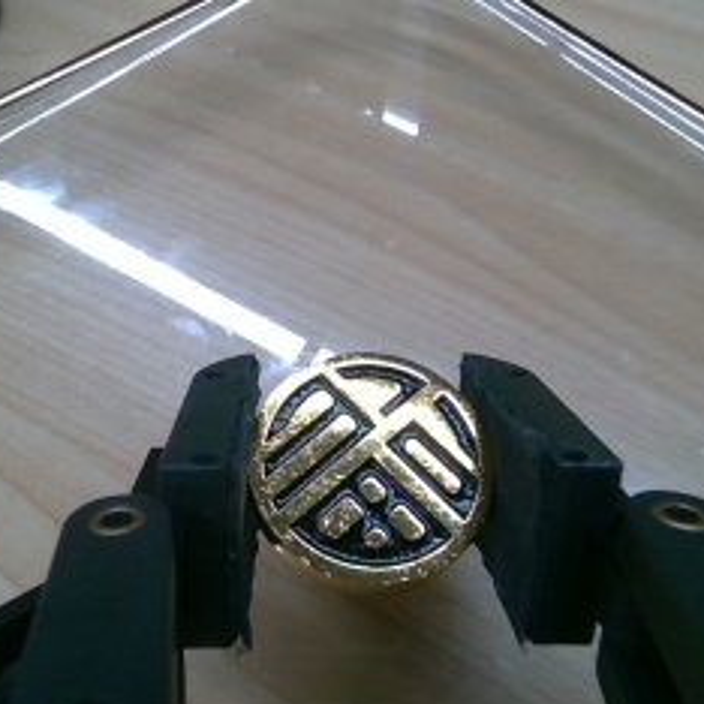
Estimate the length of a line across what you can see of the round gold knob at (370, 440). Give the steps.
True size: about 3.0 cm
Edge pixels: (370, 356), (370, 588)
Apparent size = 588 - 356 = 232 px
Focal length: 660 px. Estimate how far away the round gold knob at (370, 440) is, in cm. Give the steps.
Distance = focal length * true size / apparent size = 660 * 3.0 / 232 = 8.5 cm
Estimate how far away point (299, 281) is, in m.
0.15
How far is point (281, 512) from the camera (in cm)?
8.3
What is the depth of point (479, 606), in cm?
11.4
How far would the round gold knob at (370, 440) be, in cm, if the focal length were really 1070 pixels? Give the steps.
Distance = focal length * true size / apparent size = 1070 * 3.0 / 232 = 13.8 cm
